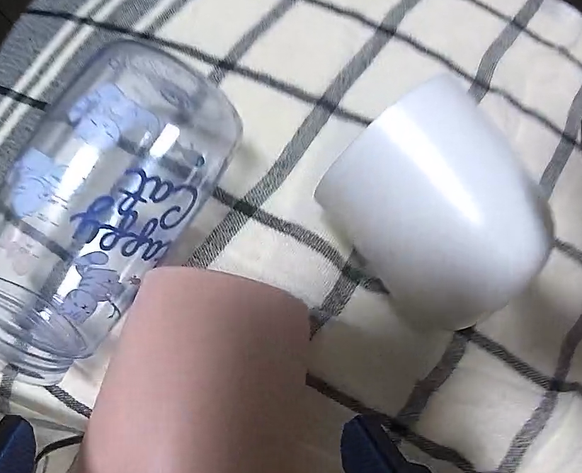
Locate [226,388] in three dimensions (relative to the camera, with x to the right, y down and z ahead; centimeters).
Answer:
(-1.6, 3.9, 10.6)

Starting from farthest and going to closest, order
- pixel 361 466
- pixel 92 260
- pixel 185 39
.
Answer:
pixel 185 39 → pixel 92 260 → pixel 361 466

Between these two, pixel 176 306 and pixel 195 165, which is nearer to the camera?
pixel 176 306

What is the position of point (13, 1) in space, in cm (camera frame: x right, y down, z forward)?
(-41.4, -41.3, 53.1)

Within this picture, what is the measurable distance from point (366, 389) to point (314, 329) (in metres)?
0.031

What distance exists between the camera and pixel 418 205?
11.8 centimetres

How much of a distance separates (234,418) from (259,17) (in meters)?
0.196

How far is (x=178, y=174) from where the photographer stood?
0.134 meters

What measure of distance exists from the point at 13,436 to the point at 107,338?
0.090 m

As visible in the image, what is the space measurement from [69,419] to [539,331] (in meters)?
0.209

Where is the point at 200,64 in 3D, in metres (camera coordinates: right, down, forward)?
(-0.041, -0.088, 0.205)

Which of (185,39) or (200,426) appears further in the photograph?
(185,39)

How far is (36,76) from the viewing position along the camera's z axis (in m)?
0.213

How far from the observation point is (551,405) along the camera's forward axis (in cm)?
15.2

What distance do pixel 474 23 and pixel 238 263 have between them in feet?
0.608

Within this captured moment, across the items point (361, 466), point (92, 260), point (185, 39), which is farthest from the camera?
point (185, 39)

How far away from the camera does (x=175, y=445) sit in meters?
0.098

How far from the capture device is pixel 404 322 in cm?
16.6

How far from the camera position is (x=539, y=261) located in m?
0.119

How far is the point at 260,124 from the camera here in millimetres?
194

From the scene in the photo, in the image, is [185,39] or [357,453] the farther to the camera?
[185,39]

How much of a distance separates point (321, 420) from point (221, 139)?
11.0cm

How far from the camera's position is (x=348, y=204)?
130 millimetres
